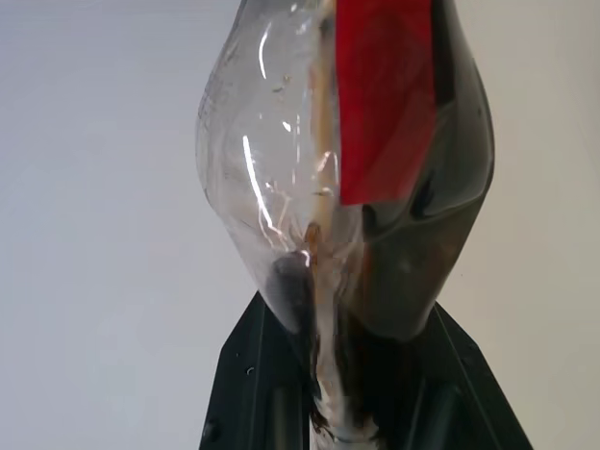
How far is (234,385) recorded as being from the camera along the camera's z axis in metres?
0.06

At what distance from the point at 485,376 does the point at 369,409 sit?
0.069 feet

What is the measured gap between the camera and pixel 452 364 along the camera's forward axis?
6.5 cm

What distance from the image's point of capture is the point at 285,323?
68 mm

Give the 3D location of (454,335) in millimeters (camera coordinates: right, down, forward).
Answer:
(30, 21, 73)

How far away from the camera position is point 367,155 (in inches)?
2.58

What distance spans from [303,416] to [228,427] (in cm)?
1.4

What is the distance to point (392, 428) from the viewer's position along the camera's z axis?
6.9cm

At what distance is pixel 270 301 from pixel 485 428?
0.132ft

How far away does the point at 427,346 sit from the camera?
6.9 centimetres

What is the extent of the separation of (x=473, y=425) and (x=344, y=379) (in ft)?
0.07

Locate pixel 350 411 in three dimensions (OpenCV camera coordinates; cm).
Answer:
(0.9, 3.3, 6.7)

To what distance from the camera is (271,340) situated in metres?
0.07

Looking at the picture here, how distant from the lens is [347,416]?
67 millimetres

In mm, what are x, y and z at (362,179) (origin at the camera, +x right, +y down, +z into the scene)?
(11, -8, 65)

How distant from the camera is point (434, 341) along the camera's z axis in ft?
0.23
